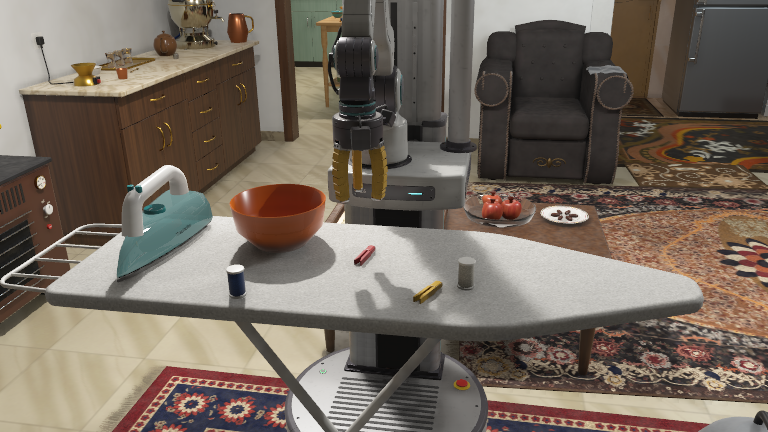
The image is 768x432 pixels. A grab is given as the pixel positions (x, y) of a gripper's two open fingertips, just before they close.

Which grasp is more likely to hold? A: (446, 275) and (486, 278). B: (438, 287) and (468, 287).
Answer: A

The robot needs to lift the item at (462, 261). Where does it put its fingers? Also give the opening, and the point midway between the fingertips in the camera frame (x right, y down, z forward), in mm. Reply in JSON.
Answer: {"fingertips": [[451, 276], [480, 277]], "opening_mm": 49, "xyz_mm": [140, 104, 1109]}

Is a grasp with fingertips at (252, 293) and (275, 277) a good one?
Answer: No

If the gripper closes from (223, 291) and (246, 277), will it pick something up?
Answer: Yes

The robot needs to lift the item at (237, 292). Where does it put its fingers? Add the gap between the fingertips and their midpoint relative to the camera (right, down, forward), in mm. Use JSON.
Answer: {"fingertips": [[222, 287], [251, 283]], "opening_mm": 48, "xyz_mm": [-246, 116, 1092]}

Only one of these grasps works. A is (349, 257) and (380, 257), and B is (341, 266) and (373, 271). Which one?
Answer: A

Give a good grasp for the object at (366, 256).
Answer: [[353, 254], [377, 259]]

